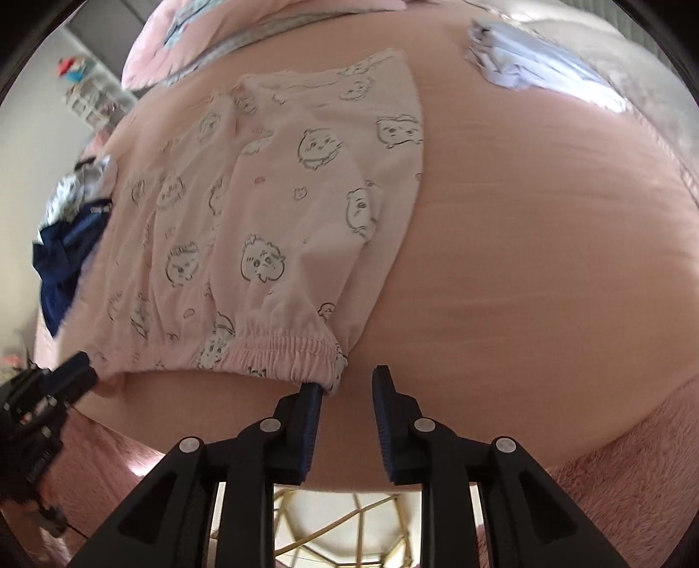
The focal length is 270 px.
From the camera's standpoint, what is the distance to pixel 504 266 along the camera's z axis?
0.143 meters

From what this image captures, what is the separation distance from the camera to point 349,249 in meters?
0.156

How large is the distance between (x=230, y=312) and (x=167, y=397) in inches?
4.35

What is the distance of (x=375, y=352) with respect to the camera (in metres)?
0.153

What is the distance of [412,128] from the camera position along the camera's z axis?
0.180 m

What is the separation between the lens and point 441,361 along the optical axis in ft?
0.463

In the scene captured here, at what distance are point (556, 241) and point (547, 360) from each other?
0.079 metres

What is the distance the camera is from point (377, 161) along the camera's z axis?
178 millimetres

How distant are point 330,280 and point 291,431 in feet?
0.307

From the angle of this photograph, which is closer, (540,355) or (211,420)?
(540,355)

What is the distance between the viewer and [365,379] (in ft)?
0.493

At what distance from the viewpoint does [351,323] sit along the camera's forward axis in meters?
0.158

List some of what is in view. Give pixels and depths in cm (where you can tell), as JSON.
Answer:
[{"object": "pale blue folded garment", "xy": [524, 61]}, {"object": "pink pajama pants", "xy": [280, 227]}, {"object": "dark blue garment", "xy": [66, 262]}, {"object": "pink bedsheet", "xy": [524, 245], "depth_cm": 14.2}]

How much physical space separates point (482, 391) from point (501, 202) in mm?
124

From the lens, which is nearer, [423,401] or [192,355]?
[423,401]

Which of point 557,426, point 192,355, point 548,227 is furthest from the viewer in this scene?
point 192,355

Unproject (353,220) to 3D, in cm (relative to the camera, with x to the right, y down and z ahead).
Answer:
(0.5, -5.2, 16.1)

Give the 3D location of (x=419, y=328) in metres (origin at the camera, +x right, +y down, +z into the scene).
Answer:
(0.041, 0.013, 0.149)
